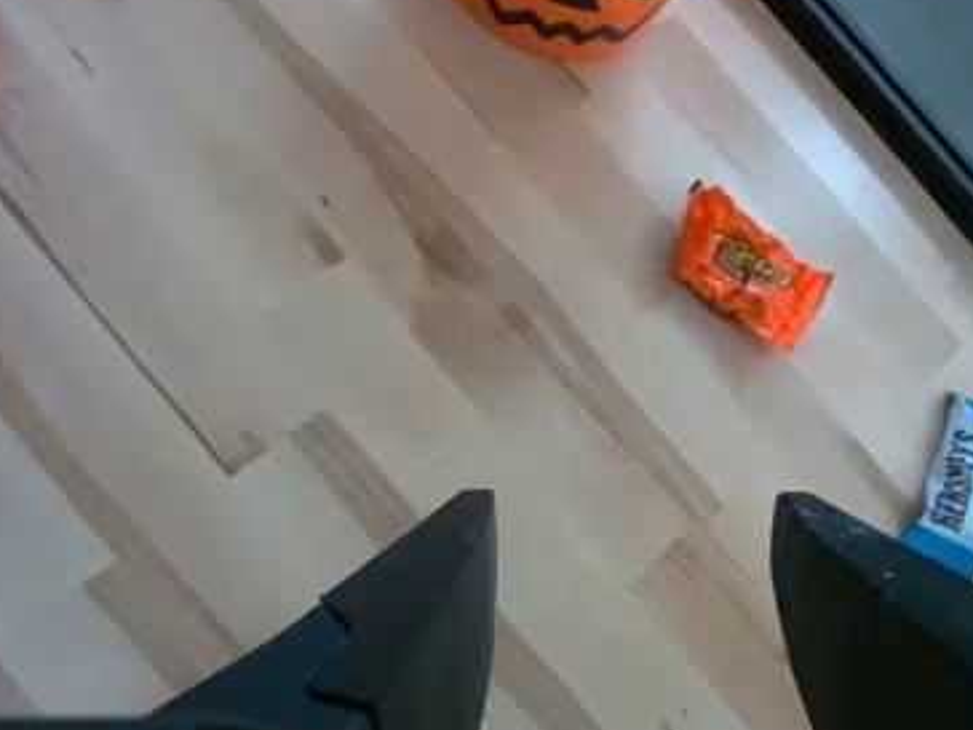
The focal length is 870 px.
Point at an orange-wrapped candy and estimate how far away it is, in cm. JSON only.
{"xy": [736, 266], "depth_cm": 38.6}
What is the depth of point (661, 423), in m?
0.367
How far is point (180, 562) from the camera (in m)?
0.293
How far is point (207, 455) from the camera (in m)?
0.306
